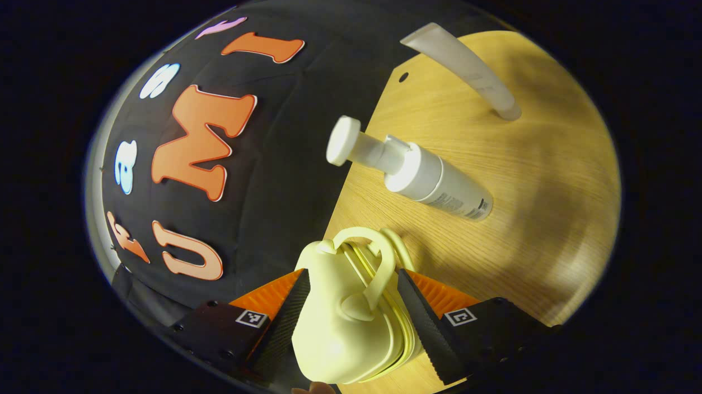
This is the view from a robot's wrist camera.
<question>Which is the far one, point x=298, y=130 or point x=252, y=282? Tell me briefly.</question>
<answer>That's point x=252, y=282.</answer>
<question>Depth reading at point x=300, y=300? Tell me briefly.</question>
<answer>11.2 cm from the camera.</answer>
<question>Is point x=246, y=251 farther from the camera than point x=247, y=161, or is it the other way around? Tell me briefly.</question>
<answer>Farther: point x=246, y=251</answer>
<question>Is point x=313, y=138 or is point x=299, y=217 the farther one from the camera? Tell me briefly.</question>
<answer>I'd go with point x=299, y=217.</answer>
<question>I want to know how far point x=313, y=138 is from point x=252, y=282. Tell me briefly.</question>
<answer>~71.0 cm</answer>
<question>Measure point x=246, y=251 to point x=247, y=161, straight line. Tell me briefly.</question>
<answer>Around 38.0 cm, point to point.</answer>
